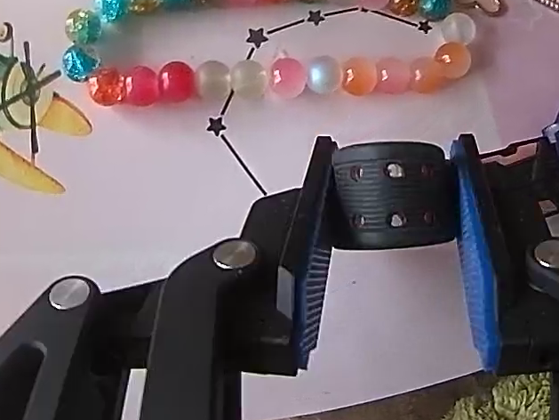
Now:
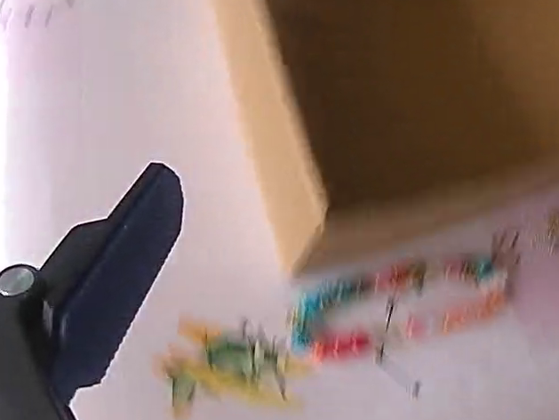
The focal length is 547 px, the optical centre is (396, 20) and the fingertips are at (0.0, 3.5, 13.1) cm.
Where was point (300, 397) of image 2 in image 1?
[60, 168]
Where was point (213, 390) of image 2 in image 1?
out of view
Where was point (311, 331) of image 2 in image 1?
[99, 55]
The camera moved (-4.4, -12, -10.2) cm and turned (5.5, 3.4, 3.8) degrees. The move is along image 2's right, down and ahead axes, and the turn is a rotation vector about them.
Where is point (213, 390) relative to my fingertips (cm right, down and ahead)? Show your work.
Match in image 1: out of view, so can't triangulate
Depth ≈ 19.5 cm
Right of the camera ≈ -8.2 cm
Down from the camera ≈ 16.6 cm
From the fingertips = (right, down, depth) - fingertips = (-8.2, 16.6, 19.5) - (0.0, 3.5, 13.1) = (-8.2, 13.1, 6.4) cm
Is that point where the fingertips would close? no
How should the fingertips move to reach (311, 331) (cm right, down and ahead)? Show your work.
Match in image 1: (99, 55)
Lens distortion: noticeable, but triangulation still works here
With the camera's turn undone = (99, 55) rotated by (-5.5, -3.4, -3.8) degrees = (56, 132)
Shift in x = 56 - 311 = -255 px
Pixels from centre = 56 - 396 = -340 px
Depth = (focal length * move right - pixels from centre * move ahead) / shift = (547 * (-4.4) - (-340) * (-10.2)) / (-255) = (-2406.8 - 3468) / (-255) = -5874.8 / (-255) = 23.0 cm
Right of the camera ≈ -4.1 cm
Down from the camera ≈ 14.9 cm
From the fingertips = (right, down, depth) - fingertips = (-4.1, 14.9, 23.0) - (0.0, 3.5, 13.1) = (-4.1, 11.4, 9.9) cm
Is that point where the fingertips would close? no
